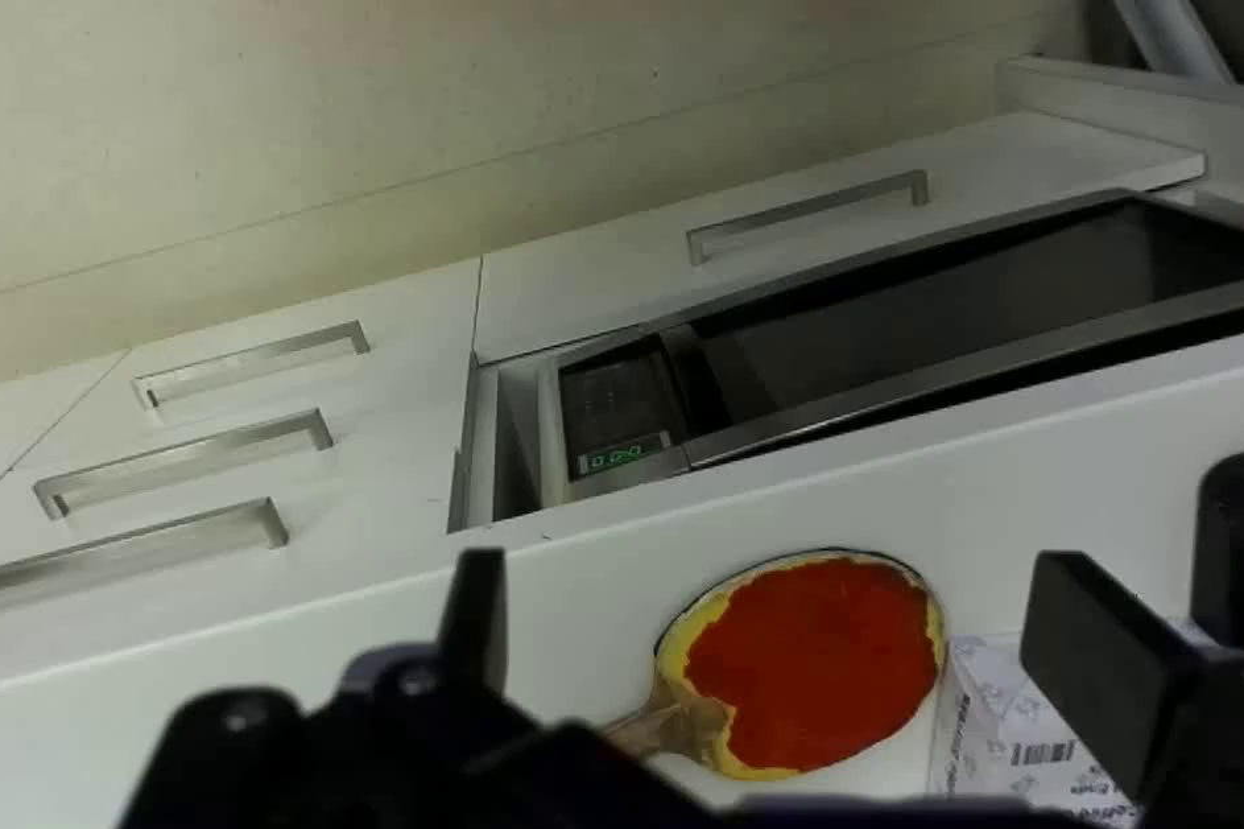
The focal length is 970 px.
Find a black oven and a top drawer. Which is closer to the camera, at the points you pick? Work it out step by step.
Black oven: at (1106, 279), depth ≈ 70.7 cm
Top drawer: at (583, 281), depth ≈ 101.9 cm
Comparison: 70.7 < 101.9
Answer: black oven
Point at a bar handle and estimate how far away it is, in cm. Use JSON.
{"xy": [238, 526], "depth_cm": 61.9}
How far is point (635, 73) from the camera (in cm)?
121.3
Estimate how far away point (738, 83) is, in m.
1.229
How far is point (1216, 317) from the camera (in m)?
0.577
